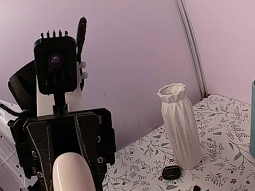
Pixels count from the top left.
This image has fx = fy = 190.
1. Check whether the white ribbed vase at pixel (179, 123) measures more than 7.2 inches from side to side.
Nope.
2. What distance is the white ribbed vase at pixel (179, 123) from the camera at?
17.7 inches.
